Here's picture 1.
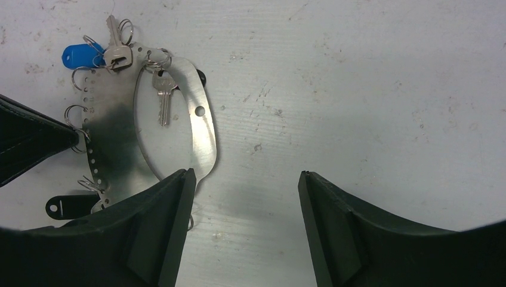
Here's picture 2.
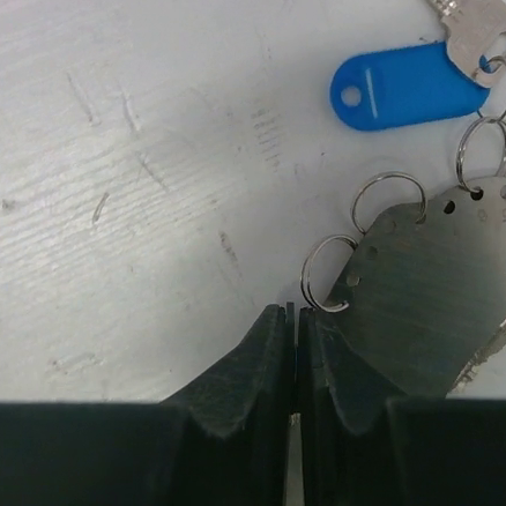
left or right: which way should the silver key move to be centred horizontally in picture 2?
left
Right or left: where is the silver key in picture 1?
left
